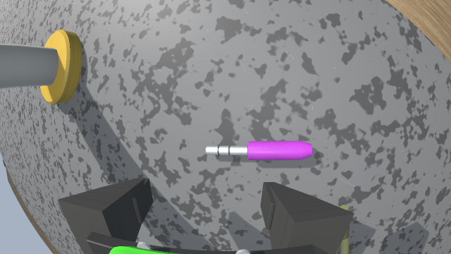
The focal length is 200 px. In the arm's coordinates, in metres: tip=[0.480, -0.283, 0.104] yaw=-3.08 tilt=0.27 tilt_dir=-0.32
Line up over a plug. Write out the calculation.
Plug: at (266, 150)
Spot straight below the gripper: (222, 170)
Error right in the image ≈ 0.030 m
Error up in the image ≈ 0.022 m
Image right, in the arm's axes = (cos(yaw), sin(yaw)) = (cos(-3.08), sin(-3.08)) = (-0.998, -0.062)
Image up, in the arm's axes = (-sin(yaw), cos(yaw)) = (0.062, -0.998)
Move = error right × image right + error up × image up = 0.030 × (-0.998, -0.062) + 0.022 × (0.062, -0.998) = (-0.029, -0.024) m
Goal = tip + move = (0.480, -0.283) + (-0.029, -0.024) = (0.451, -0.307) m
Length of the move = √((-0.029)² + (-0.024)²) = 0.038 m
Already lined up (within 0.02 m)? 0.038 ≥ 0.02, so no
